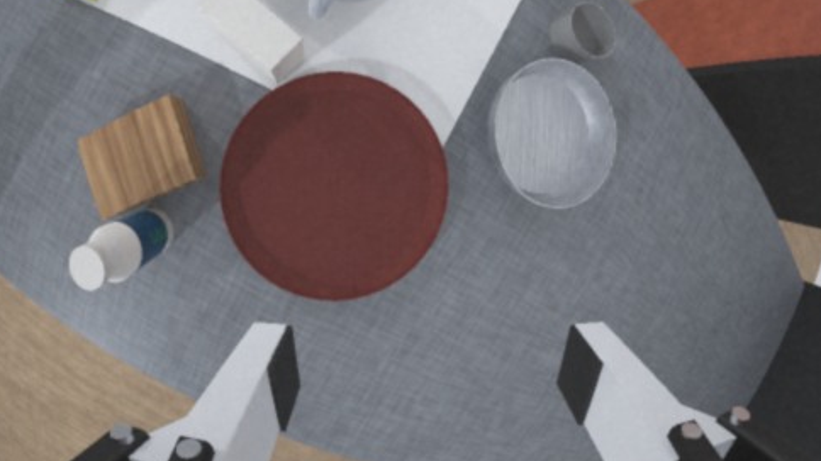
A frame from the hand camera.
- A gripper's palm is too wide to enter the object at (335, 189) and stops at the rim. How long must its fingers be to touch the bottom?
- roughly 1.3 cm
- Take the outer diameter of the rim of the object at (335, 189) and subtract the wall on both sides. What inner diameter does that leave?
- roughly 20.1 cm
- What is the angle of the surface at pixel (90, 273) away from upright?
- roughly 90°
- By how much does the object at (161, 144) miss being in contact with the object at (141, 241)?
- roughly 0.6 cm
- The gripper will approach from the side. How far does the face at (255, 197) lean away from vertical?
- roughly 90°
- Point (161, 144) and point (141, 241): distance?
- roughly 8.0 cm
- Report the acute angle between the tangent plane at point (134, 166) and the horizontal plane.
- roughly 0°
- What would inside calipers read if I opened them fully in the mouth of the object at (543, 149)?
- roughly 14.3 cm
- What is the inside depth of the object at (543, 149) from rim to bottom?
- roughly 3.4 cm
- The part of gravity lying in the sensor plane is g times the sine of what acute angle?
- roughly 18°
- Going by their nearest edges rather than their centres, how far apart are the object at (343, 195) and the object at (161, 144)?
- roughly 1.6 cm
